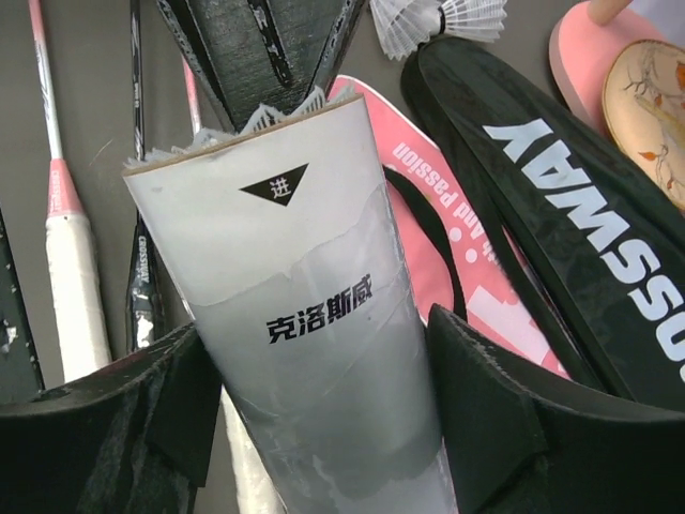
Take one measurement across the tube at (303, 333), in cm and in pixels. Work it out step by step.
Physical size: about 5.5 cm
Endpoints: (213, 360), (413, 301)
Apparent size = sqrt((413 - 213)^2 + (360 - 301)^2) = 209 px
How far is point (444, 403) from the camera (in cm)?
12.9
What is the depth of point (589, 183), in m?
0.383
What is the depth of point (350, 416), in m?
0.105
